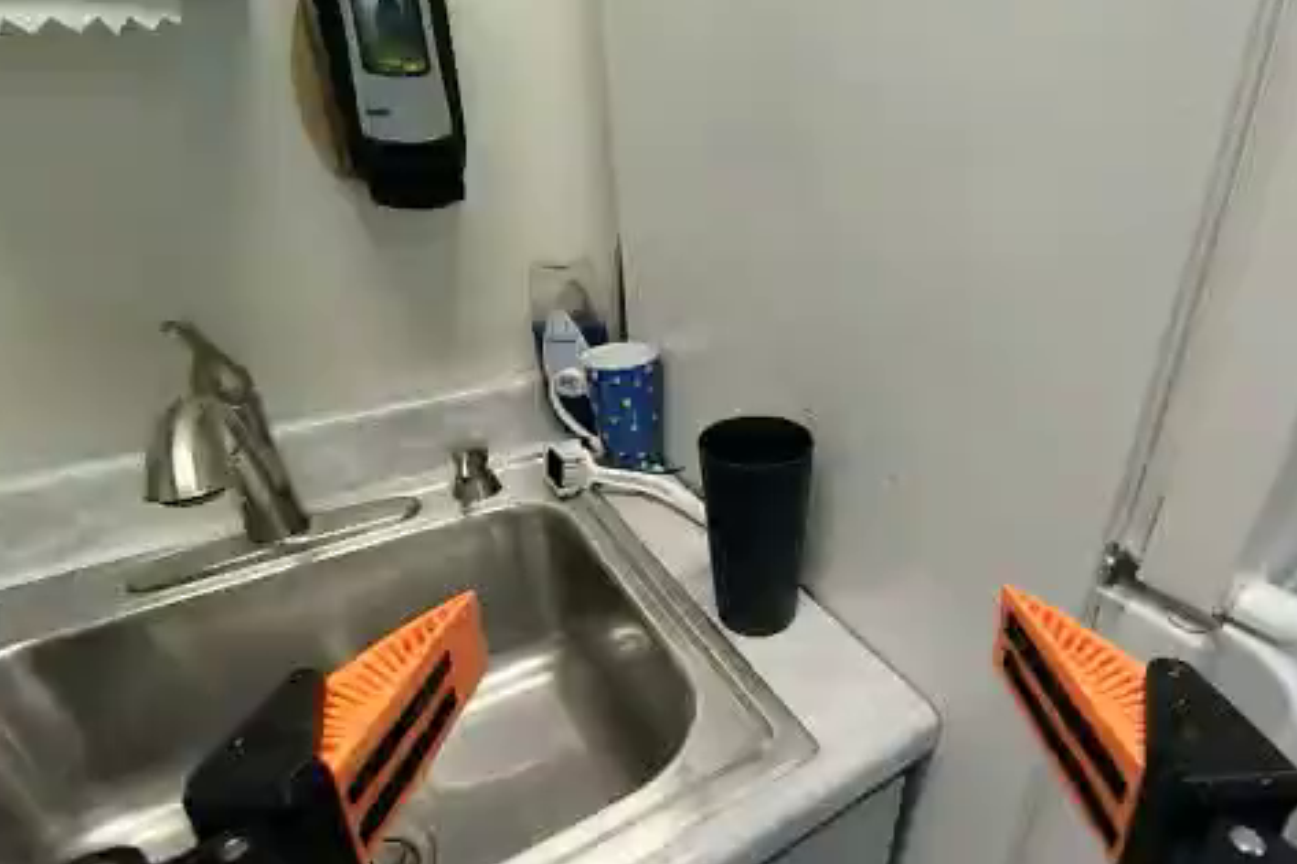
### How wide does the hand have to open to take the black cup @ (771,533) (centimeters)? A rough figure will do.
7 cm

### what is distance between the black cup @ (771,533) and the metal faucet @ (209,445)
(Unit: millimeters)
393 mm

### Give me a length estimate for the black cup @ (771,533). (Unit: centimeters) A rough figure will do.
18 cm

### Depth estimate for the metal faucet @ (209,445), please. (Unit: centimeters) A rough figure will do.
44 cm

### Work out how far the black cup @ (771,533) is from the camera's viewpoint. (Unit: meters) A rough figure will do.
0.49 m

